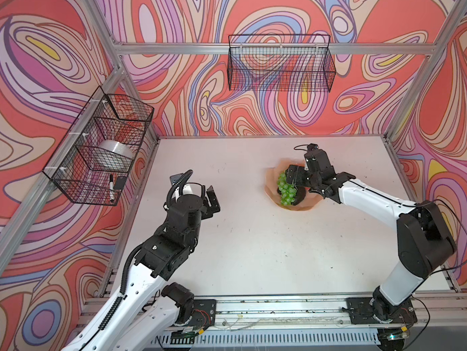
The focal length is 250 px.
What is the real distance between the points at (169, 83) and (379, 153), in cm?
102.0
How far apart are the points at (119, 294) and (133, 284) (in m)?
0.03
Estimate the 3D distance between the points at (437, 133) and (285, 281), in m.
0.79
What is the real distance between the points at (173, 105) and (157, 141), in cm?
22.6
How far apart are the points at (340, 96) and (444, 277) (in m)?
0.79
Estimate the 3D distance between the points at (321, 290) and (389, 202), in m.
0.43
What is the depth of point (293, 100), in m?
1.13
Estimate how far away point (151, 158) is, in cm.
120.2
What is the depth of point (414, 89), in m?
1.05
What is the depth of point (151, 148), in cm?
124.2
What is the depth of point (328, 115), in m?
1.20
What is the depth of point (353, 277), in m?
0.82
